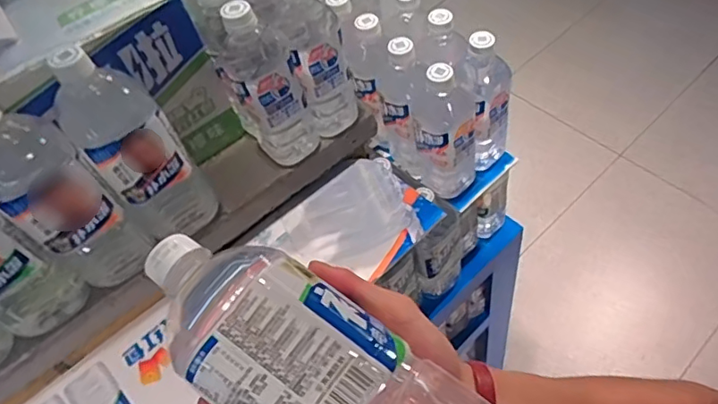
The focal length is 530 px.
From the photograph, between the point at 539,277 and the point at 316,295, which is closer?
the point at 316,295

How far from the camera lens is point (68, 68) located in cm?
48.6

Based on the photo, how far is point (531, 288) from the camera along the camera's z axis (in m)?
1.779

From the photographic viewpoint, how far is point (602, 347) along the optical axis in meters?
1.629

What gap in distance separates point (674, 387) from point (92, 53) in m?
0.599

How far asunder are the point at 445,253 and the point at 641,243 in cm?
149.5

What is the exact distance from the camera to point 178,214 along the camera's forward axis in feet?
2.023

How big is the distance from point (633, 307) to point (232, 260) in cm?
179.2

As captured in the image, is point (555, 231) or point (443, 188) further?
point (555, 231)

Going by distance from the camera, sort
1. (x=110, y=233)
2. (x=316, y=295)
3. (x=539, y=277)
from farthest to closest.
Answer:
(x=539, y=277), (x=110, y=233), (x=316, y=295)

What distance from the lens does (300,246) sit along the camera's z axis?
695 mm

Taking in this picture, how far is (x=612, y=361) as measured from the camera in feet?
5.215

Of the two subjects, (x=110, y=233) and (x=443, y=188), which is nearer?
(x=110, y=233)

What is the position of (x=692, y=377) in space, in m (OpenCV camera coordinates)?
(1.061, 0.559, 1.545)

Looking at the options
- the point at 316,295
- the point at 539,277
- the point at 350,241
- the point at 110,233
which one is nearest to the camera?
the point at 316,295

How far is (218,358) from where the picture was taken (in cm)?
25.2

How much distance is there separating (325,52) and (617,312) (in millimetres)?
1533

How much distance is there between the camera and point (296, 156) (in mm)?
687

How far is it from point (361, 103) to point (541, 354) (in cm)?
122.1

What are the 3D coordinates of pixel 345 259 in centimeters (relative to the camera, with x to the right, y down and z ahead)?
(-1.4, 7.3, 66.6)

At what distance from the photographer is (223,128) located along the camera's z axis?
70.5 cm

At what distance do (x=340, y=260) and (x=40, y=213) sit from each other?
1.013ft

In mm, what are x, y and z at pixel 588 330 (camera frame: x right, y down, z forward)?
(767, 428, 1668)
